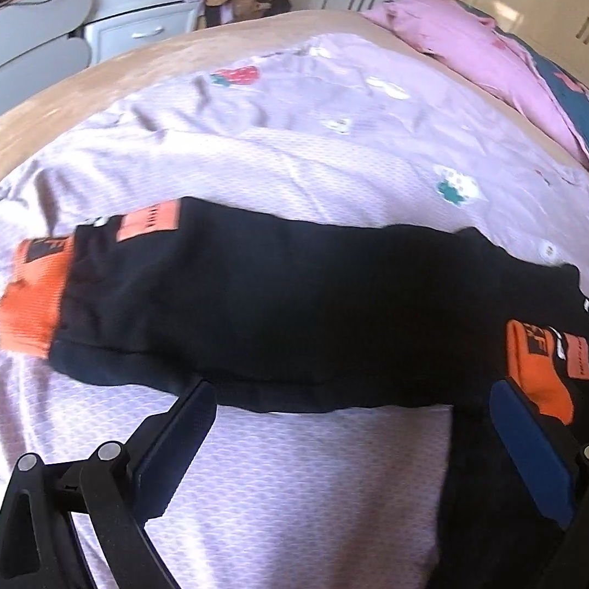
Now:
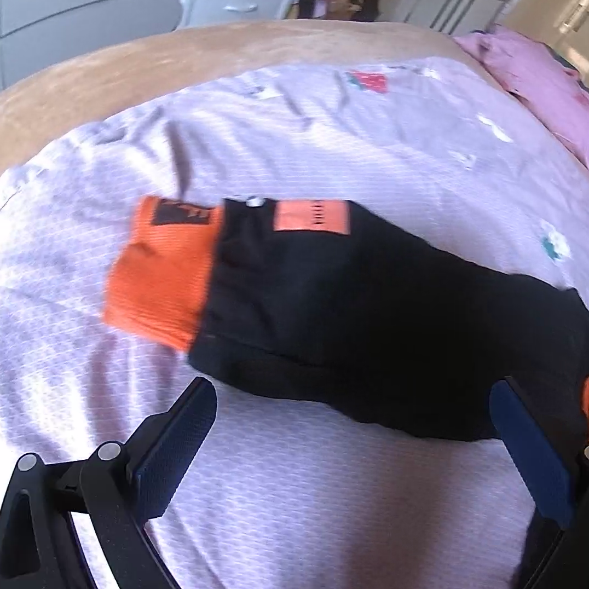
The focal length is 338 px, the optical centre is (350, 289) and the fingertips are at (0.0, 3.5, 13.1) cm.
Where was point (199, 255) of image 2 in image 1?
[56, 279]
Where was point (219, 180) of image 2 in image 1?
[81, 210]
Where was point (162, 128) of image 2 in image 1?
[35, 179]
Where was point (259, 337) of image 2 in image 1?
[92, 336]
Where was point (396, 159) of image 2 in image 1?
[249, 143]
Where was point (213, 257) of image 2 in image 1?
[66, 277]
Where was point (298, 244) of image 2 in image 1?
[135, 248]
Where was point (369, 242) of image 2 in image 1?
[202, 230]
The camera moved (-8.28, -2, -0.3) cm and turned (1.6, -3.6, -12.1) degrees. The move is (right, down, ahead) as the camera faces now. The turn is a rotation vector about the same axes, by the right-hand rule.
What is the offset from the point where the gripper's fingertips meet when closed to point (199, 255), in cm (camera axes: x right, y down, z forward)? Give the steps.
Same point in image 1: (56, 279)
Lens distortion: too large to triangulate
Depth ≈ 15.4 cm
Right of the camera ≈ -7.5 cm
Down from the camera ≈ -1.7 cm
Offset = (right, down, depth) − fingertips = (-7.5, -1.7, 15.4) − (0.0, 3.5, 13.1) = (-7.5, -5.2, 2.3) cm
Between the fingers? no
